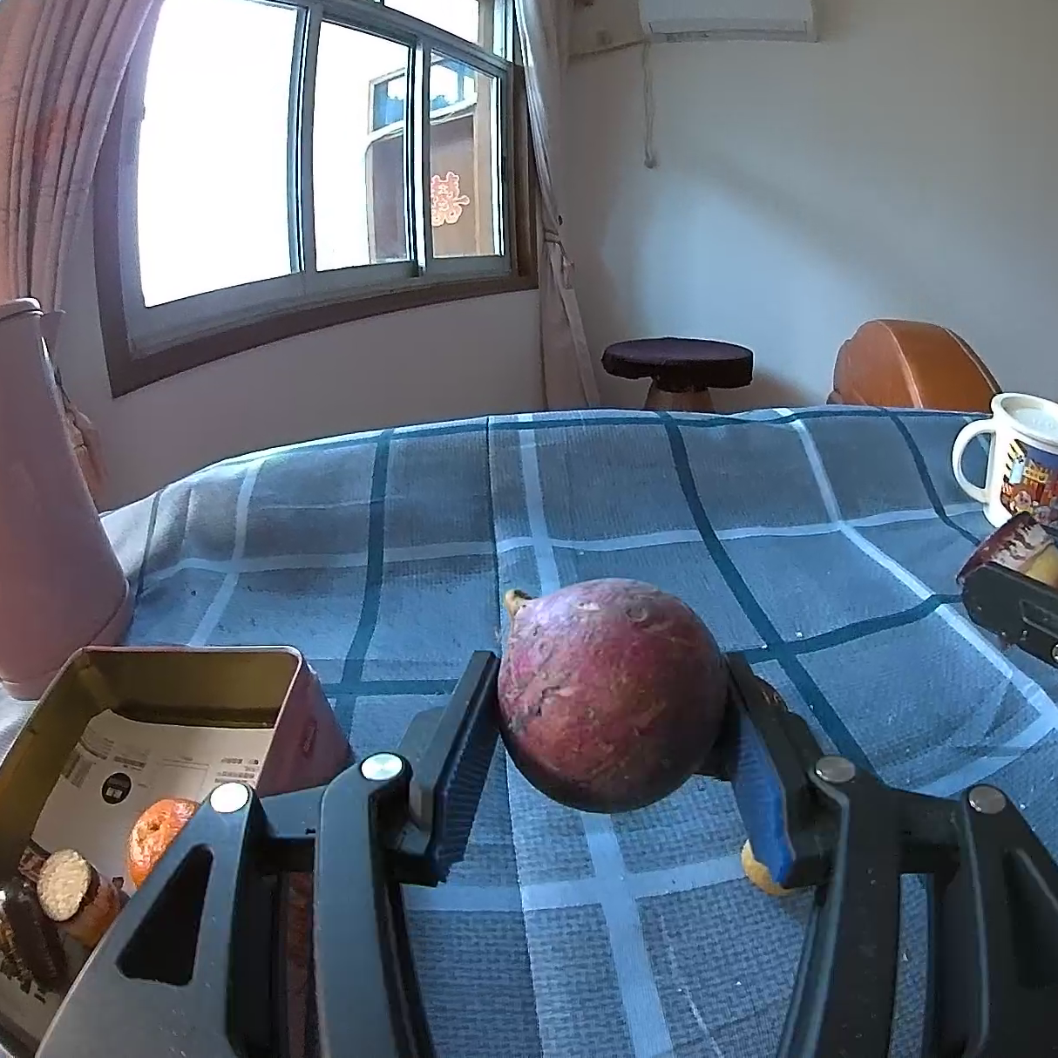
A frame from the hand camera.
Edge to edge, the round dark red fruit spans 4.3 cm.
